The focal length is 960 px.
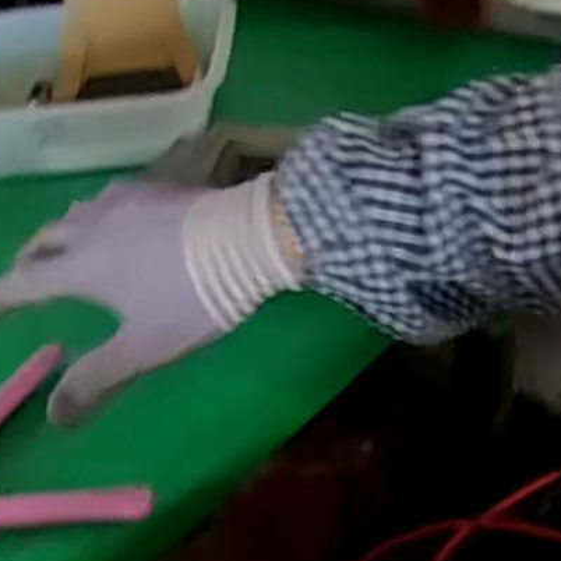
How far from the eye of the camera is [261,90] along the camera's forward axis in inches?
36.31

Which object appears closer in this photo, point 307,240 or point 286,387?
point 307,240

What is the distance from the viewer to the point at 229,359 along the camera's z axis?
0.545m

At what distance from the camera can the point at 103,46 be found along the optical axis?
0.841 meters

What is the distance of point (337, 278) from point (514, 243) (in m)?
0.075

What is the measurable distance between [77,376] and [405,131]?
186mm

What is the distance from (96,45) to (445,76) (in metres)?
0.323

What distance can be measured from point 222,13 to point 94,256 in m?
0.408

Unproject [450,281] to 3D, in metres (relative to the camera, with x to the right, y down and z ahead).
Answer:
(0.073, 0.000, 0.416)

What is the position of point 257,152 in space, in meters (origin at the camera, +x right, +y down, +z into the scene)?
(-0.017, -0.091, 0.692)

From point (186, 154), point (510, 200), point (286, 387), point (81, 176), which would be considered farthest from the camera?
point (81, 176)

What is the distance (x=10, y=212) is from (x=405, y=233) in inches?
17.06

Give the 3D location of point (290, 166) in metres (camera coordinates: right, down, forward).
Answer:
(0.004, -0.048, 0.413)

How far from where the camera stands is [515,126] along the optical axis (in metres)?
0.407

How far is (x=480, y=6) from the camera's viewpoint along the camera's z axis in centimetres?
78.2

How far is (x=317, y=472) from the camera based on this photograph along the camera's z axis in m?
1.051

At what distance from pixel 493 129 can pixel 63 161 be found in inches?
15.88

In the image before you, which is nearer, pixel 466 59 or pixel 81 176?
pixel 81 176

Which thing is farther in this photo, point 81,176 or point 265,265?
point 81,176

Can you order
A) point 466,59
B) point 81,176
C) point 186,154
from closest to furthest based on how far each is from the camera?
point 186,154 → point 81,176 → point 466,59

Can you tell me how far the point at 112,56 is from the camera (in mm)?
845

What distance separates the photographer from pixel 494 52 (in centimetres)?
88.3

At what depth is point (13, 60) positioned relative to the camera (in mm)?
846
